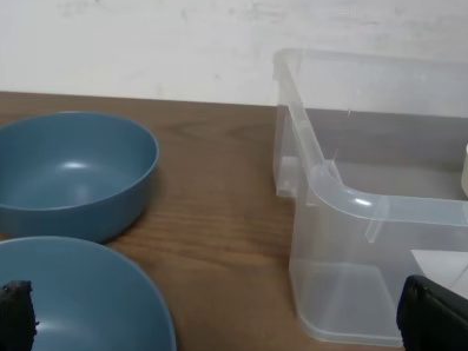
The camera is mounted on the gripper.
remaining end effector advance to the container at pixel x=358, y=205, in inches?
3.5 in

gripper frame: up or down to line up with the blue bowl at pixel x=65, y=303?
down

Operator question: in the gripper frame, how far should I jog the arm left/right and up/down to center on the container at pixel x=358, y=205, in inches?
right by 2.9 in, then down by 1.2 in

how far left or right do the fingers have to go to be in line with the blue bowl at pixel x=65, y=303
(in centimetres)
left by 9.8 cm

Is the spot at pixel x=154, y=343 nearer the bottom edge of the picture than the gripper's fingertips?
yep

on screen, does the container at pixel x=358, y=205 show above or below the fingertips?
above

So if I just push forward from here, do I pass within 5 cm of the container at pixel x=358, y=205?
nope

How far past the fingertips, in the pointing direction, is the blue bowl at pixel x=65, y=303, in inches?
4.8 in

